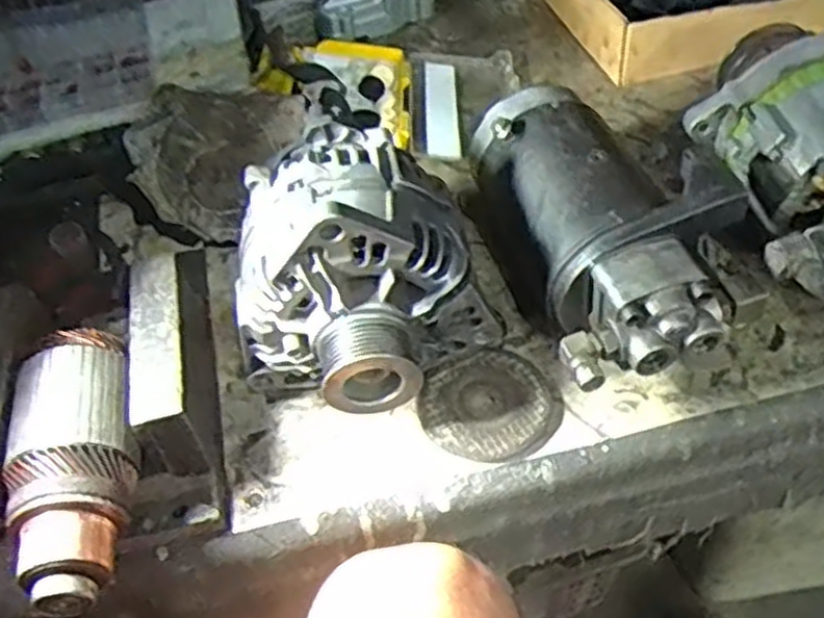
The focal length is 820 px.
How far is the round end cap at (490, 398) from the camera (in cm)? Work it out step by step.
Edges: (416, 406), (564, 406)
Physical size ≈ 10.3 cm
Size in pixels = 564 - 416 = 148 px
Distance from the camera = focal length · physical size / size in pixels = 820 · 10.3 / 148 = 57.1 cm
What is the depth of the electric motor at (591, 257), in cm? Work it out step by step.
Edges: (584, 102), (584, 390)
Physical size ≈ 21.1 cm
Size in pixels = 390 - 102 = 288 px
Distance from the camera = focal length · physical size / size in pixels = 820 · 21.1 / 288 = 60.1 cm
